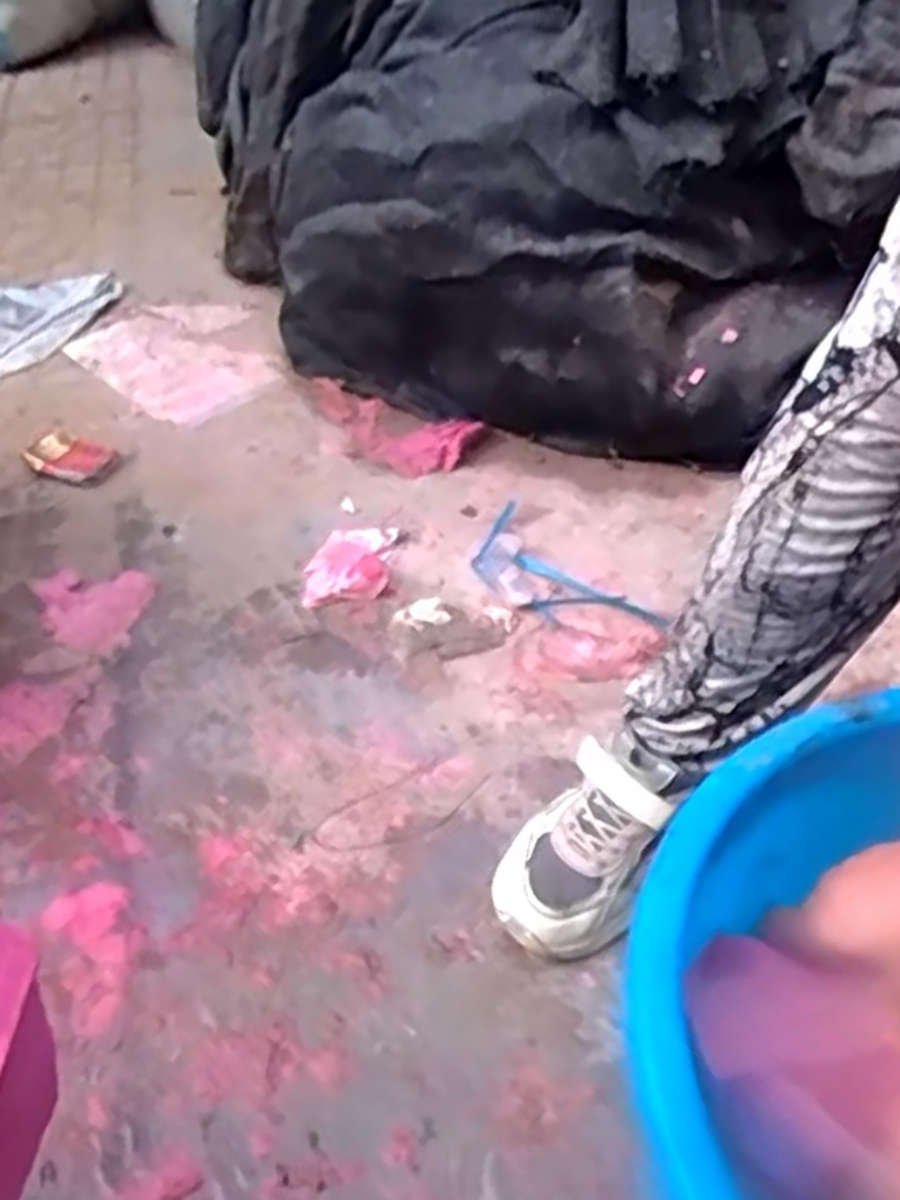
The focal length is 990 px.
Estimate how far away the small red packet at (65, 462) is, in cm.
113.7
